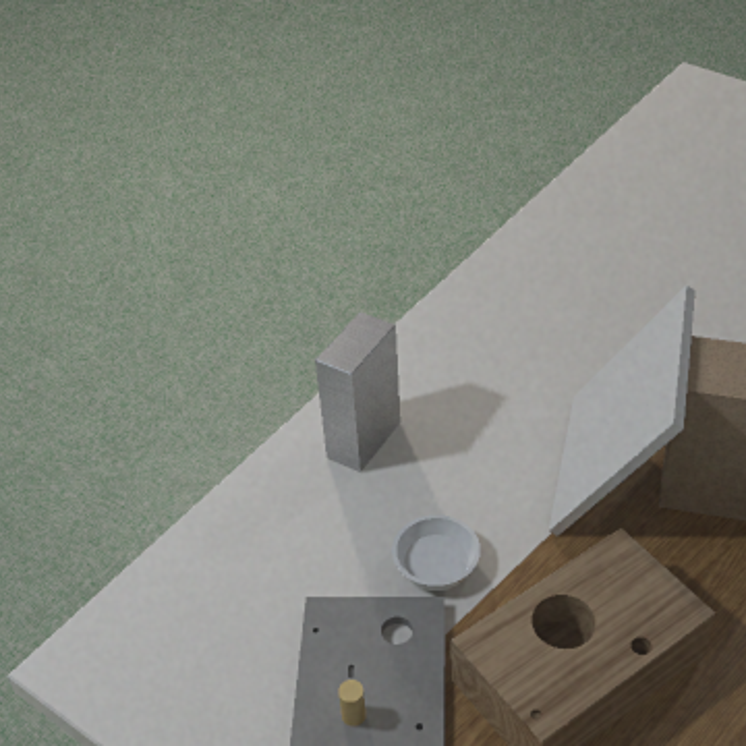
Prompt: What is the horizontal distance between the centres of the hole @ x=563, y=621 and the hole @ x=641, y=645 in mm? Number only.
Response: 58

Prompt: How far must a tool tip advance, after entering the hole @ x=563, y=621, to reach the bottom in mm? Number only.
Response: 44

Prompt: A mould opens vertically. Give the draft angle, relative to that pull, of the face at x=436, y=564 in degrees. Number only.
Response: 90

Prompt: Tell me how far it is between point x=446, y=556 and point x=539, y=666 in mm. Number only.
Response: 160

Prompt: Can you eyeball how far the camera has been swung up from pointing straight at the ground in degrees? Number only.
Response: 46

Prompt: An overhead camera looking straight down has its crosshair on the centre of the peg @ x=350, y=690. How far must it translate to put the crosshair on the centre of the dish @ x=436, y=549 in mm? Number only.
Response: 157

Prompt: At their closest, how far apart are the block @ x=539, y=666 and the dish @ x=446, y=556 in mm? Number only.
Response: 59

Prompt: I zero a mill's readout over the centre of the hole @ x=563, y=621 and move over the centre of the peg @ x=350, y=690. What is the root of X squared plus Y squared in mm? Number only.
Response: 162

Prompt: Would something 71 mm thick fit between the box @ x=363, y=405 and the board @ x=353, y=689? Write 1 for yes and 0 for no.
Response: 1

